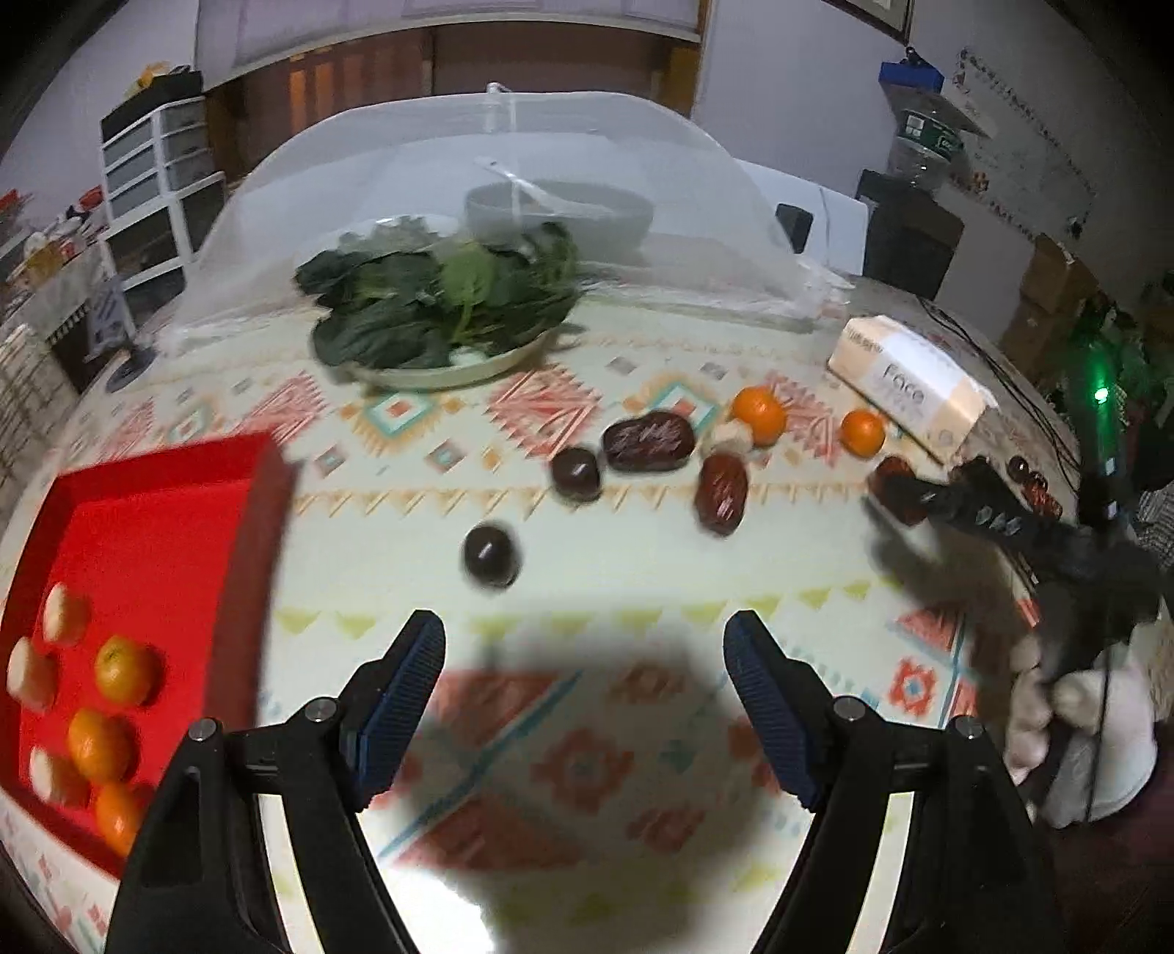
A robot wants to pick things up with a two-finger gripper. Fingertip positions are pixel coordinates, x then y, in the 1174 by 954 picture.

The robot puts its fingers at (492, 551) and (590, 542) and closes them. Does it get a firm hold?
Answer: No

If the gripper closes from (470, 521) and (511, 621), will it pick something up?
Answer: Yes

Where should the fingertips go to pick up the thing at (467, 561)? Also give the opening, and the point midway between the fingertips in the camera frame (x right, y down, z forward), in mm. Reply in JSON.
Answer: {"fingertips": [[440, 575], [539, 559]], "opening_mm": 45, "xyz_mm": [-42, 31, 192]}

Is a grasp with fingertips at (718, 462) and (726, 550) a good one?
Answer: Yes

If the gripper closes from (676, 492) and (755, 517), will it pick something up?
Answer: Yes

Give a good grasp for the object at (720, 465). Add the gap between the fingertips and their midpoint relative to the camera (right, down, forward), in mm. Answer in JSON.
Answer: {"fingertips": [[673, 488], [759, 517]], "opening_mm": 48, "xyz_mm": [68, 4, 227]}

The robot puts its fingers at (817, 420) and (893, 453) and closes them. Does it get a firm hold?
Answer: Yes

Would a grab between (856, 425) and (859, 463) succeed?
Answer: Yes

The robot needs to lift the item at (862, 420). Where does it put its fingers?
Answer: [[810, 422], [900, 459]]

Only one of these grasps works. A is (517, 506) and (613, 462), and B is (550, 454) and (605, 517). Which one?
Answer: B

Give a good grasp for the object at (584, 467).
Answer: [[566, 441], [586, 536]]

